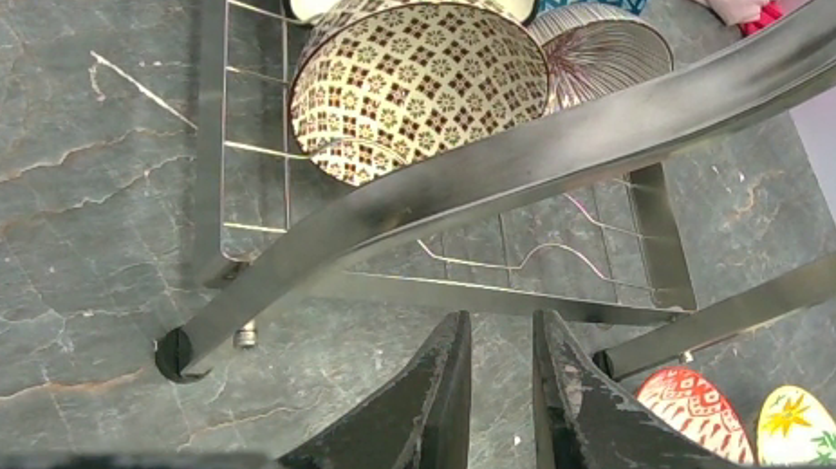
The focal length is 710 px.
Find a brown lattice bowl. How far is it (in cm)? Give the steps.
Position in the image: (418, 69)
Endpoints: (291, 110), (519, 24)
Size in the image = √((519 - 291)² + (110 - 24)²) = 244 px
True size ≈ 10.7 cm
Distance from the camera = focal length · true size / size in the image = 710 · 10.7 / 244 = 31.1 cm
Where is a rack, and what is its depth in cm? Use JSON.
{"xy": [309, 235], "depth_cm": 21.1}
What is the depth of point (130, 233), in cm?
29.9
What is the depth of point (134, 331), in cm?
28.5
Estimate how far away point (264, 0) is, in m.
0.393
